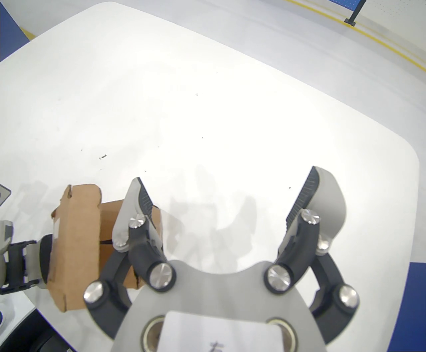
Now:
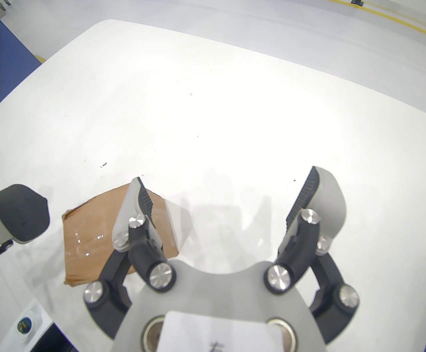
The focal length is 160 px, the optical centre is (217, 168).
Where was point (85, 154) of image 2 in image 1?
[81, 143]
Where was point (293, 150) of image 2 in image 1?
[289, 160]
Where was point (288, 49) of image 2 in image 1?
[281, 58]
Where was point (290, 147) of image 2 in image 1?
[287, 157]
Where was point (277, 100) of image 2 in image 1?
[277, 111]
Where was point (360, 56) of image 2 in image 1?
[346, 74]
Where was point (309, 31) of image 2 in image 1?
[303, 44]
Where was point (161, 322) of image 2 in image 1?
on the gripper
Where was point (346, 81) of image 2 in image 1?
[338, 102]
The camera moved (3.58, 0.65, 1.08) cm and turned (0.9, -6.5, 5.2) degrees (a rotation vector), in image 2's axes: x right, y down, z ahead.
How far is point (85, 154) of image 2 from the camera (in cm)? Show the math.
Match in image 1: (81, 143)
Lens distortion: too large to triangulate
Depth by eye ≈ 28.0 cm
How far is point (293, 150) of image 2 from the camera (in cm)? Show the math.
Match in image 1: (289, 160)
Lens distortion: small
Corrected for the turn = (289, 160) rotated by (-0.9, 6.5, -5.2) degrees = (311, 154)
Shift in x = 311 - 293 = 18 px
Pixels from centre = 311 - 217 = 94 px
Depth = (focal length * move right - pixels from centre * move ahead) / shift = (160 * 3.58 - 94 * 1.08) / 18 = (572.8 - 101.52) / 18 = 471.28 / 18 = 26.2 cm
